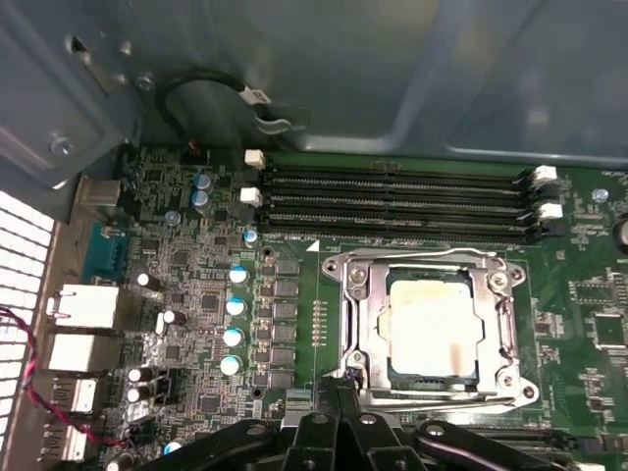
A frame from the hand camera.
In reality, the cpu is 48 mm wide.
